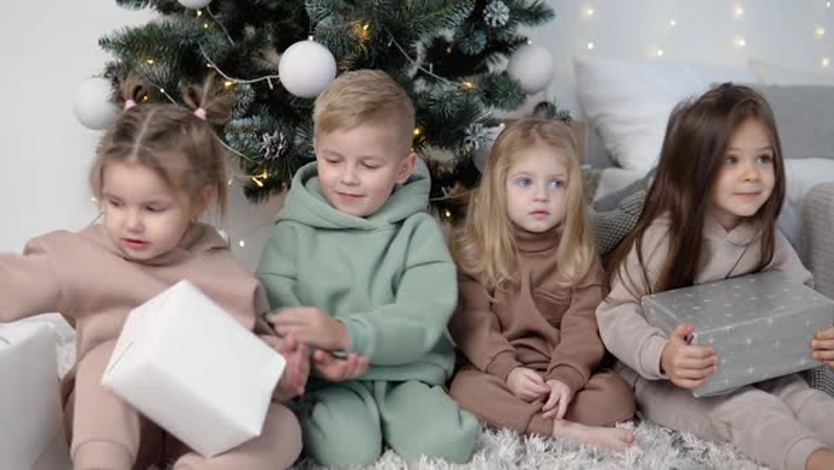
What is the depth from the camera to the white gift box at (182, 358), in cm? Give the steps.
Edge pixels: (125, 319), (265, 421)
Actual size across the line of sight: about 21.4 cm
Size in pixels = sqrt((265 - 125)^2 + (421 - 319)^2) = 173 px
Focal length: about 790 px
Depth = focal length * actual size / size in pixels = 790 * 21.4 / 173 = 97.7 cm
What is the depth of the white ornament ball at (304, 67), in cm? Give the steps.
Edge pixels: (310, 37), (310, 98)
Actual size across the line of sight: about 12.0 cm
Size in pixels = 98 - 37 = 61 px
Depth = focal length * actual size / size in pixels = 790 * 12.0 / 61 = 155.4 cm
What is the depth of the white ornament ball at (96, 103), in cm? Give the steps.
Edge pixels: (96, 76), (96, 130)
Actual size across the line of sight: about 12.2 cm
Size in pixels = 130 - 76 = 54 px
Depth = focal length * actual size / size in pixels = 790 * 12.2 / 54 = 178.5 cm
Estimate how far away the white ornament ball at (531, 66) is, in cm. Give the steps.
Edge pixels: (531, 44), (531, 94)
Actual size across the line of sight: about 12.0 cm
Size in pixels = 94 - 44 = 50 px
Depth = focal length * actual size / size in pixels = 790 * 12.0 / 50 = 189.6 cm
